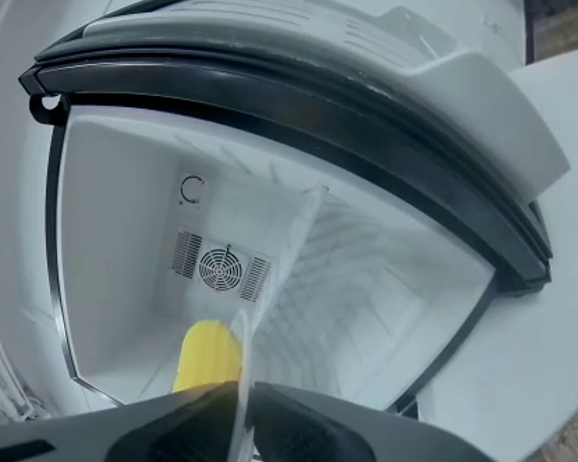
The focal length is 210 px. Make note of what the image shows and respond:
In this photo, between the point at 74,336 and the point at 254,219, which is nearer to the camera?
the point at 74,336

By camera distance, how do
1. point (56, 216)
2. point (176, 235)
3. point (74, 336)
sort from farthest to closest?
point (176, 235)
point (74, 336)
point (56, 216)

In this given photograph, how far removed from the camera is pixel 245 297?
0.380 meters

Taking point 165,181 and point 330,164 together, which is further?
point 165,181

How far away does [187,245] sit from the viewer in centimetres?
35.8

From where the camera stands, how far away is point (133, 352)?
26.8 cm

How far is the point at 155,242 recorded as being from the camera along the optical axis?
1.108 feet

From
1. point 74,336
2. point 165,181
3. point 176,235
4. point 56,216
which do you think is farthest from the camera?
point 176,235

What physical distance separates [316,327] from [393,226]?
0.281 meters

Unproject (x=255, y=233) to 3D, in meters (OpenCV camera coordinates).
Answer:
(-0.057, 0.003, 0.361)

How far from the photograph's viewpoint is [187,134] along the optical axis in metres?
0.143

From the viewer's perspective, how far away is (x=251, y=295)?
379 millimetres

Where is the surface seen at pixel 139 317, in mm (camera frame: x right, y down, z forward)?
(-301, 168, 334)

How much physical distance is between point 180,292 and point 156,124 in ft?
1.106

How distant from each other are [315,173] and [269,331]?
349 mm

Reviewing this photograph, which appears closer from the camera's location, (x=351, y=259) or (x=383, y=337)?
(x=383, y=337)

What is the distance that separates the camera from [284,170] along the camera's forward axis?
182 mm

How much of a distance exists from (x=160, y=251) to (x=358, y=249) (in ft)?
1.203

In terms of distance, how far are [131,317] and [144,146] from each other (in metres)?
0.308

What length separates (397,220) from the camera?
173 mm

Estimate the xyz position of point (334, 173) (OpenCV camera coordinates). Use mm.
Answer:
(31, -39, 146)

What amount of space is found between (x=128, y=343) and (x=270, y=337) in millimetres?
288

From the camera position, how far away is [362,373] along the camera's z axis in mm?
252
